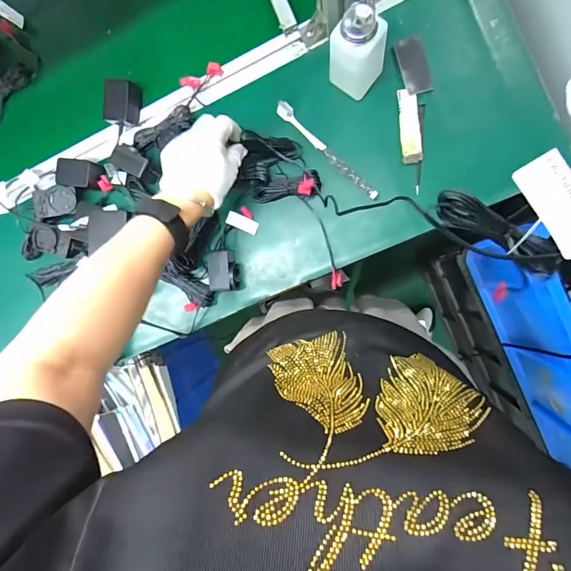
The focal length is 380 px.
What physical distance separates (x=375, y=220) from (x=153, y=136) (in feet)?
1.11

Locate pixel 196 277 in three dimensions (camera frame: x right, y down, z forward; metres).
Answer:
(-0.134, -0.013, 0.574)

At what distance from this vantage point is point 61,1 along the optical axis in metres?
0.60

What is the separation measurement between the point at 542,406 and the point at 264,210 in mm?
622

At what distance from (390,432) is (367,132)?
0.42m

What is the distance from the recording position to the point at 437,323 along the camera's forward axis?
1.22 metres

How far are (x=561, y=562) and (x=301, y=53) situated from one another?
57.8 cm

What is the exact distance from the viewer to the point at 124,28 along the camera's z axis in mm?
591

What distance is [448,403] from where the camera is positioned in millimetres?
244

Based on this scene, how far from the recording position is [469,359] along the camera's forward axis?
3.426ft

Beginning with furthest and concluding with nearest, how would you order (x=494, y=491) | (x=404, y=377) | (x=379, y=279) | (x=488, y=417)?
(x=379, y=279), (x=404, y=377), (x=488, y=417), (x=494, y=491)

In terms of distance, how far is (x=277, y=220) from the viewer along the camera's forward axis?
54.4 cm

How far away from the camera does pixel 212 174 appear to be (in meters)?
0.43

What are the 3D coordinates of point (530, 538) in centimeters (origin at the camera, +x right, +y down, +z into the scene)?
(10.4, 10.8, 16.3)

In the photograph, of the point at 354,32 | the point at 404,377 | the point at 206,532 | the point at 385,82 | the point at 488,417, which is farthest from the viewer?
the point at 385,82

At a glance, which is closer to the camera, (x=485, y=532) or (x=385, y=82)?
(x=485, y=532)

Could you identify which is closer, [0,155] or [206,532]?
[206,532]

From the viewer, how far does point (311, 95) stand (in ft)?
1.72

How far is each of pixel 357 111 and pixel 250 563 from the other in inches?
20.22

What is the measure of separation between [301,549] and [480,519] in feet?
0.26

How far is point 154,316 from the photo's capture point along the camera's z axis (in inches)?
23.20

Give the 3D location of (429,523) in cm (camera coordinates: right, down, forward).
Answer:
(6.4, 10.5, 16.9)

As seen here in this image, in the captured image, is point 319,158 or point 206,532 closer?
point 206,532
